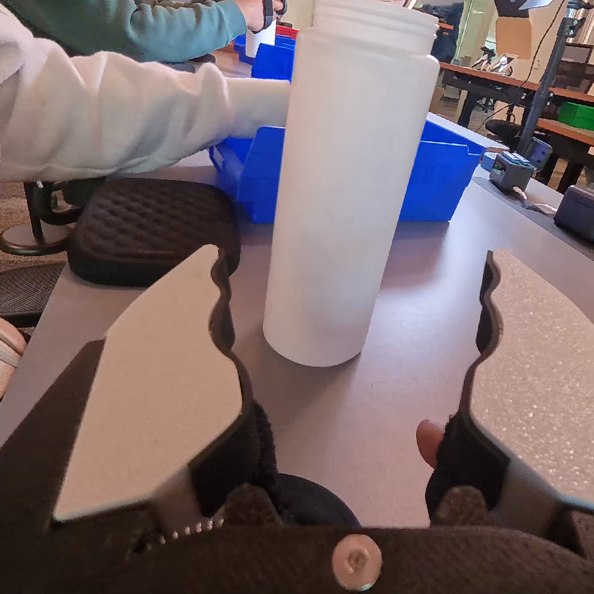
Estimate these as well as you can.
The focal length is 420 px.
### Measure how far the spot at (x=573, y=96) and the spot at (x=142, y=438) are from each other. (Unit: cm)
279.2 centimeters

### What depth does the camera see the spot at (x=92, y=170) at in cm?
47.0 centimeters

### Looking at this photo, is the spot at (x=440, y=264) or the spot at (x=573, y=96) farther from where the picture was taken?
The spot at (x=573, y=96)

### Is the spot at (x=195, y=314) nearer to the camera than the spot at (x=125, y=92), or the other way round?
The spot at (x=195, y=314)

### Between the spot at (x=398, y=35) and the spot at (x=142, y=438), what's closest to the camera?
The spot at (x=142, y=438)

